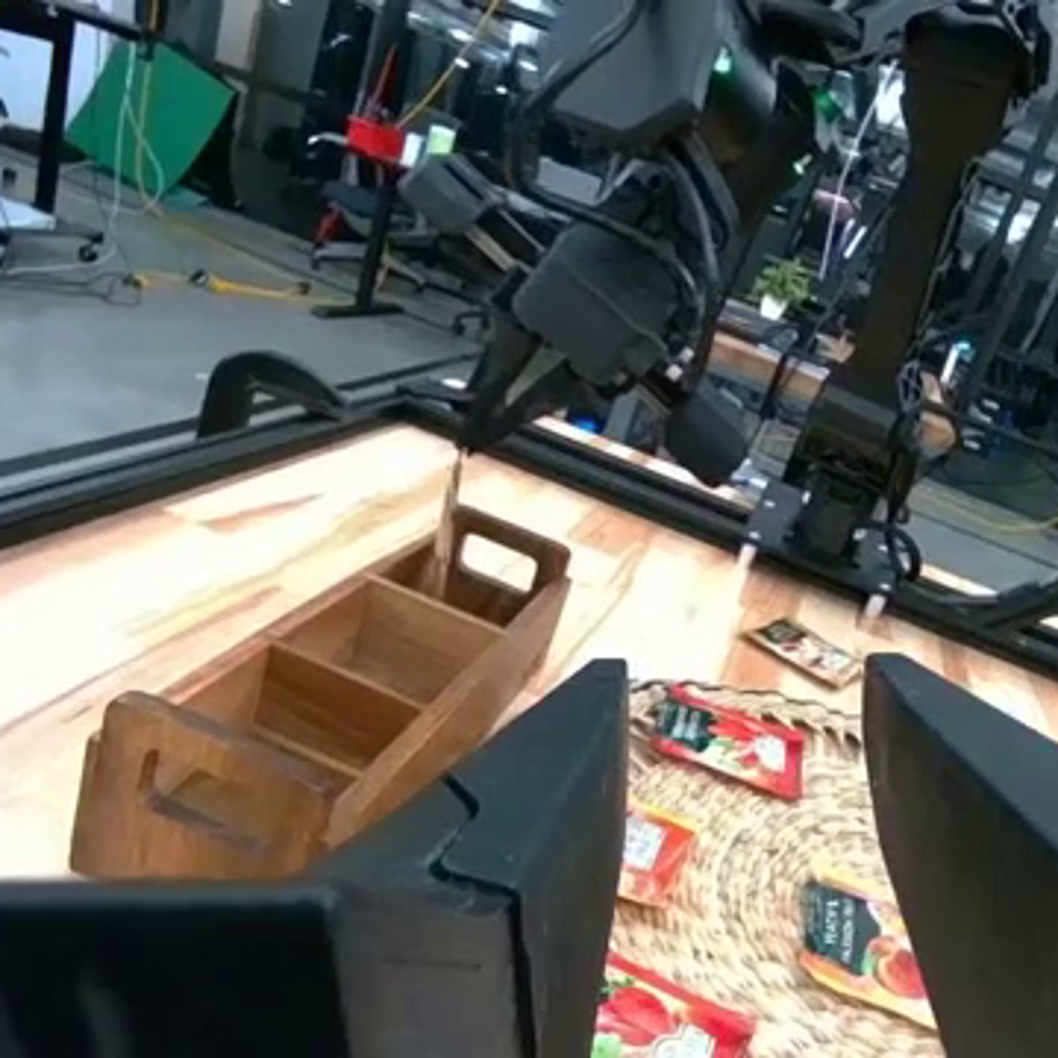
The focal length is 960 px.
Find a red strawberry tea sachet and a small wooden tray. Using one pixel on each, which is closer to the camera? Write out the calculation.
Red strawberry tea sachet: at (750, 747), depth ≈ 47.2 cm
Small wooden tray: at (260, 762), depth ≈ 26.1 cm
Comparison: 26.1 < 47.2
Answer: small wooden tray
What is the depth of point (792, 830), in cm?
42.7
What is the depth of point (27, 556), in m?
0.436
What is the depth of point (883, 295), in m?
0.661
